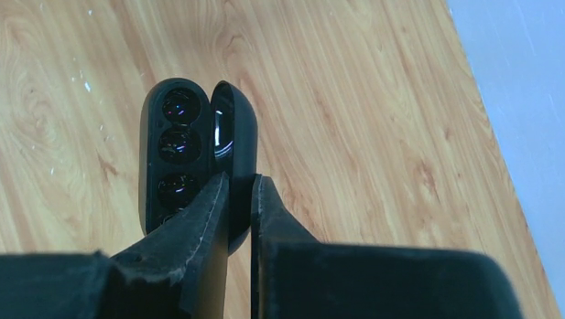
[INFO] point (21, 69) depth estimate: 30.9 centimeters.
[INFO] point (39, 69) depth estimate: 31.6 centimeters.
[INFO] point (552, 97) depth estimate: 50.4 centimeters.
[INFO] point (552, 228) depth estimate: 56.8 centimeters.
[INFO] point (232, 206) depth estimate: 13.9 centimeters.
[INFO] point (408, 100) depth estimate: 51.1 centimeters.
